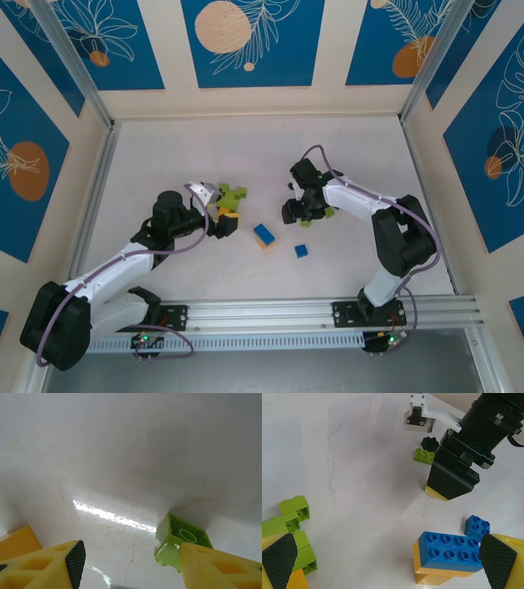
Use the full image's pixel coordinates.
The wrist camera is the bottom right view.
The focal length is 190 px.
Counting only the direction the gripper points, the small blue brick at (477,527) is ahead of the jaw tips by 6.4 inches.
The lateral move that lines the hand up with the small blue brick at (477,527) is 5.6 inches to the right.
